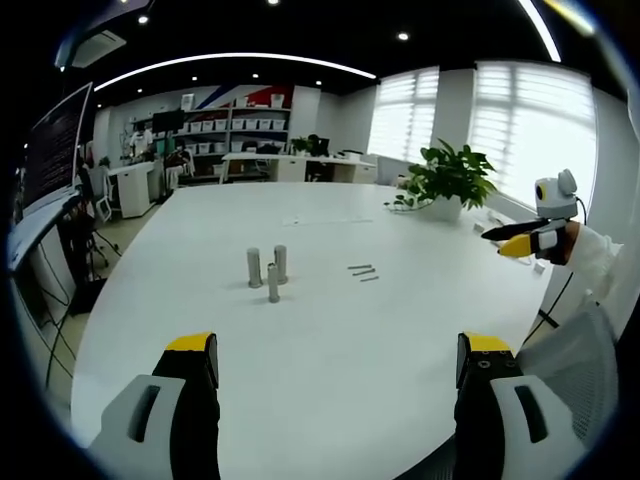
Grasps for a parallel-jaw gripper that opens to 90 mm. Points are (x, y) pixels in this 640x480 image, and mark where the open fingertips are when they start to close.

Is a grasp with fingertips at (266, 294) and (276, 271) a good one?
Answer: Yes

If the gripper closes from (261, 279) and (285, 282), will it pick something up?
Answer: Yes

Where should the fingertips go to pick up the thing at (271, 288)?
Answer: [[259, 290], [284, 275]]

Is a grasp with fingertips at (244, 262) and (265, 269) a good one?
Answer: Yes

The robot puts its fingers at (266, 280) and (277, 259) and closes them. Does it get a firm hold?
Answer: No

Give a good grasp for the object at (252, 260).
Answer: [[241, 267], [266, 266]]

